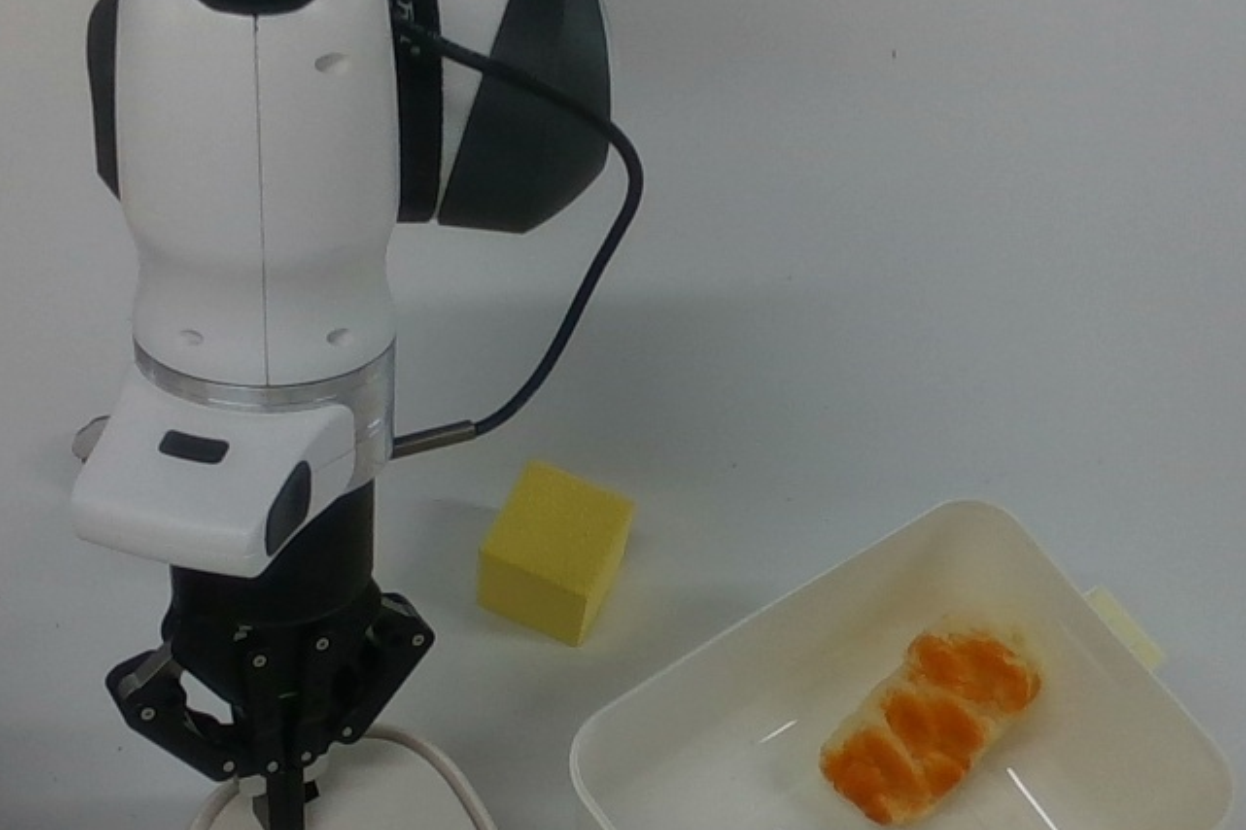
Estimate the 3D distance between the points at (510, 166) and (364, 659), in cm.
20.4
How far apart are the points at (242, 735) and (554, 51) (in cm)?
28.5
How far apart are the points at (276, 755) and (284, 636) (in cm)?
5.7
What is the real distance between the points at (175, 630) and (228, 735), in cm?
5.8
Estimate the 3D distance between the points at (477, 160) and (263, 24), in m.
0.127
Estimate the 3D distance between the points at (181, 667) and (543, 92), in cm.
24.2
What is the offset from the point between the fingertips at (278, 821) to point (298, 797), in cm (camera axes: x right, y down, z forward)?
1.0, -1.2, -1.8
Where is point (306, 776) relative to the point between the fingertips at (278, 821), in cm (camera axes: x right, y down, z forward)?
1.3, -2.0, -1.7
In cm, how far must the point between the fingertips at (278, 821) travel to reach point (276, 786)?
3.3
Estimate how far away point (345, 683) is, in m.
0.703
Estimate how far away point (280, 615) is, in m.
0.609
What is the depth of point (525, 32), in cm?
58.4
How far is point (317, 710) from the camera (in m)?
0.670
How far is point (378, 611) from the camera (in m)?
0.665
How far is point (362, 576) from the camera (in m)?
0.627
